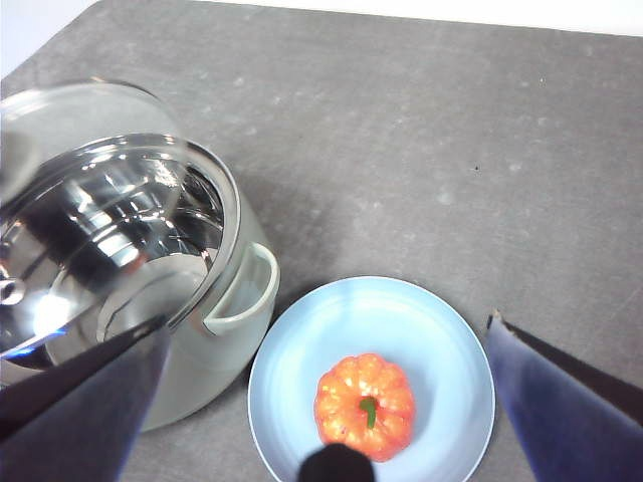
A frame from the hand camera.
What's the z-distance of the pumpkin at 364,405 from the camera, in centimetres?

I'd say 32.8 centimetres.

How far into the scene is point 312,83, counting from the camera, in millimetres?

I'd say 648 millimetres.

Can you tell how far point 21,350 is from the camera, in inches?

12.7 inches or so.

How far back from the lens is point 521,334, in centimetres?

Approximately 11.5 centimetres.

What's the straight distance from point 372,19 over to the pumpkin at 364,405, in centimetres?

roughly 61.4 centimetres

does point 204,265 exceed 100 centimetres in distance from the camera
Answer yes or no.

no

